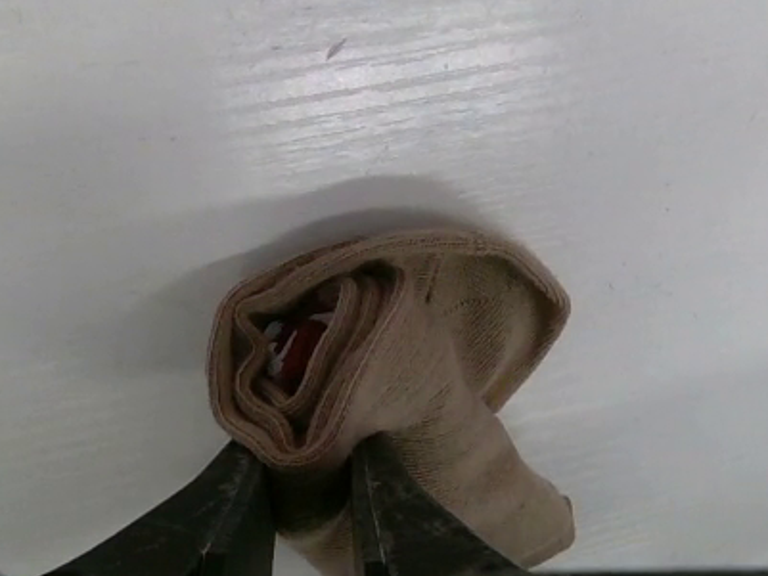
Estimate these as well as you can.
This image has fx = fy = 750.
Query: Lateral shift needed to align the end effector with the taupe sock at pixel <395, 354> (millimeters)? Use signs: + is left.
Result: -16
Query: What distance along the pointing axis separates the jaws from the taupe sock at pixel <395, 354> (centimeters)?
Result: 0.9
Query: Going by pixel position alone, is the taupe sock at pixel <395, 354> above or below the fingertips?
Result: above
